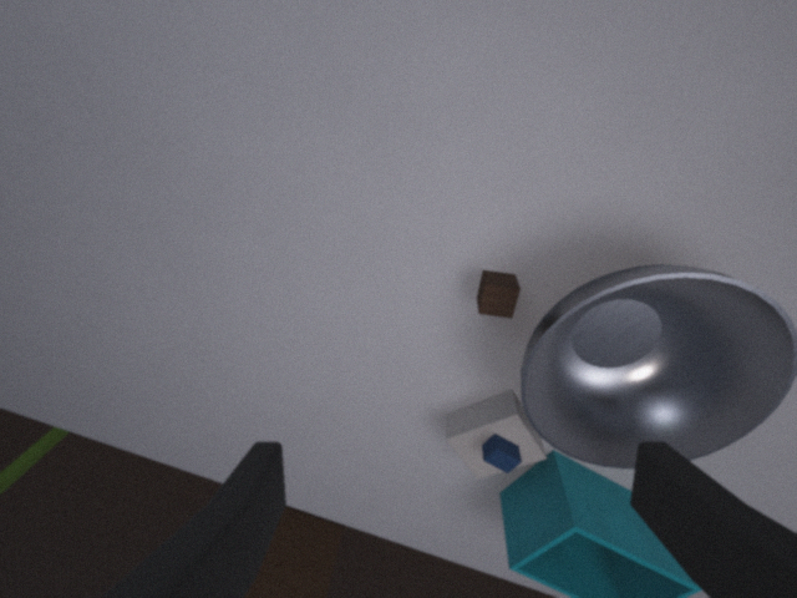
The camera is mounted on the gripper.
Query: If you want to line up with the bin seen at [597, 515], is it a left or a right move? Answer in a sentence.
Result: The side of the gripper that the bin is on is the right.
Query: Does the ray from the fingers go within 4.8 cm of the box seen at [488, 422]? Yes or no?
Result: No.
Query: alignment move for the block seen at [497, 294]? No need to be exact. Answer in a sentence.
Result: Lining up the fingers on the block seen at [497, 294] means moving them 5 cm to the right and 2 cm up.
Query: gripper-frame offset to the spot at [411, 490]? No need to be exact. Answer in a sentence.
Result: The gripper-frame move from the fingertips to the spot at [411, 490] is 0 cm to the left, 23 cm down and 28 cm forward.
